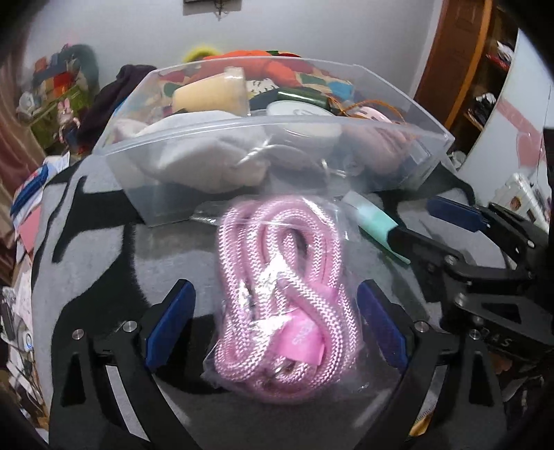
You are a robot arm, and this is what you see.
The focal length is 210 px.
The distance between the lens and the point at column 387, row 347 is 6.8 cm.
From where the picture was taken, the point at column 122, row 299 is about 10.1 cm away.
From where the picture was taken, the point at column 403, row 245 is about 11.3 cm away.
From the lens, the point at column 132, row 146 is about 7.7 cm away.
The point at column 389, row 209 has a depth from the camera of 16.4 cm.
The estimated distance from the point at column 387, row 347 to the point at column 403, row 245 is 6.6 cm.
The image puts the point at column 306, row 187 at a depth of 14.4 cm.
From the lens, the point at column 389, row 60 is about 140.2 cm away.
